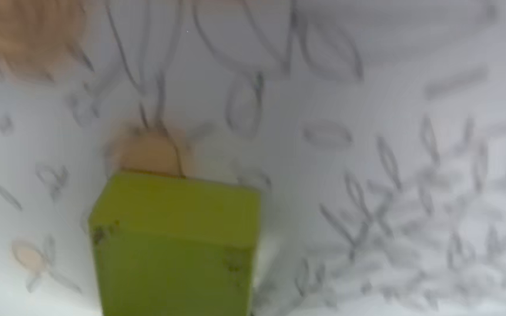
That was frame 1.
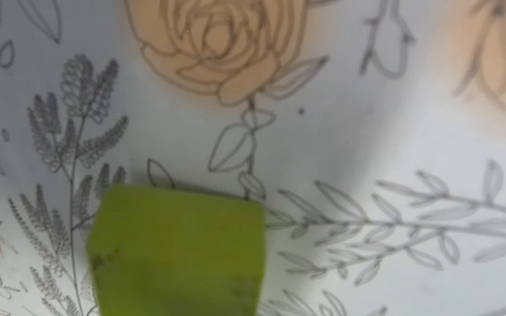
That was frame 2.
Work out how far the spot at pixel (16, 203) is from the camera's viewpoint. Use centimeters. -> approximately 9.8 cm
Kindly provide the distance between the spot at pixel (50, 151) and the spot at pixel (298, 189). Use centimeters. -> approximately 5.4 cm
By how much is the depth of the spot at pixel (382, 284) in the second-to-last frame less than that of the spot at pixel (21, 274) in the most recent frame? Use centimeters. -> 3.0 cm
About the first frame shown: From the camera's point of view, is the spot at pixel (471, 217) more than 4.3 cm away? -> yes
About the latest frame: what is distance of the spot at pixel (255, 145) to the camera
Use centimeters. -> approximately 7.0 cm
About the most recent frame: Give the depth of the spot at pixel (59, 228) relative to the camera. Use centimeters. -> approximately 10.0 cm
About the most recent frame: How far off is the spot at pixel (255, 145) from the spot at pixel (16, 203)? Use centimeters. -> approximately 7.1 cm
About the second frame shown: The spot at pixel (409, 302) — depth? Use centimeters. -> approximately 8.5 cm
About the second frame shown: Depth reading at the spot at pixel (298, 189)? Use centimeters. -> approximately 7.4 cm
